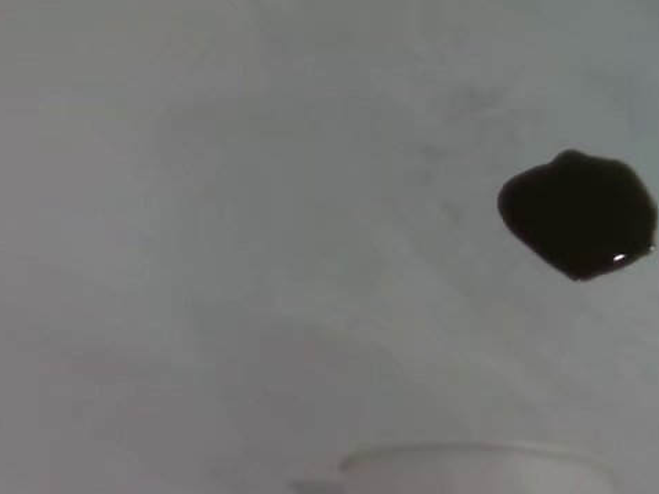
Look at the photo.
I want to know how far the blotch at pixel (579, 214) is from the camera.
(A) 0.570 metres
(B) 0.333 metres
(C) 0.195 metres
B
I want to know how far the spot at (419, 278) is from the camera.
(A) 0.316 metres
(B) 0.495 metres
A
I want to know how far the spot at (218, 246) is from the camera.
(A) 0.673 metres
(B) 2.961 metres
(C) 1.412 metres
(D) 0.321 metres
D
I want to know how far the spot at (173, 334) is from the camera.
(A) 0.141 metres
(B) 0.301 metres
B
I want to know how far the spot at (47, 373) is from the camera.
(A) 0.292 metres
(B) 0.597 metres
A
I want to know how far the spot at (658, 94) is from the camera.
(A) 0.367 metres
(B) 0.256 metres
A
